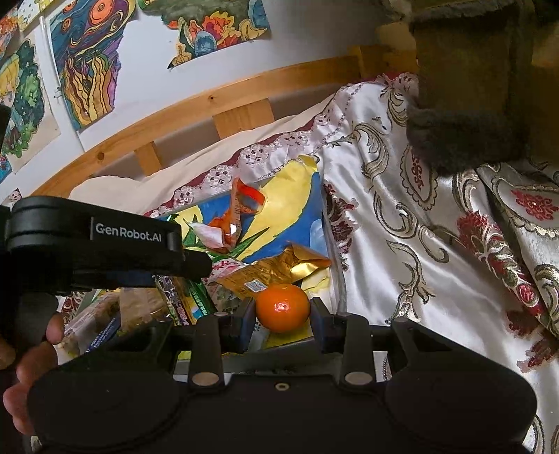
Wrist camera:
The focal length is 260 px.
1. Depth check: which is nearer the camera, point x=158, y=348 or the mandarin near x=282, y=307? Return JSON.
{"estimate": "point x=158, y=348"}
2. Point x=450, y=209 vs point x=140, y=165, which is nearer the lens? Return JSON.
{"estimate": "point x=450, y=209"}
3. Tell me the distance from the viewpoint to point x=187, y=334. [cm] Return JSON.
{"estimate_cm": 8.7}
4. What's the camera's distance to point x=451, y=58 in cm? Return JSON.
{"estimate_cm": 12.5}
5. depth check: point x=159, y=140 vs point x=327, y=218, which is farther
Return JSON.
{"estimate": "point x=159, y=140"}
6. Distance from the mandarin near x=282, y=307 to point x=187, y=334 in cm? Return JSON.
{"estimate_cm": 5.5}
7. How far are point x=140, y=165 and point x=327, y=218 from each other in cm? Return JSON.
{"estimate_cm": 46.2}
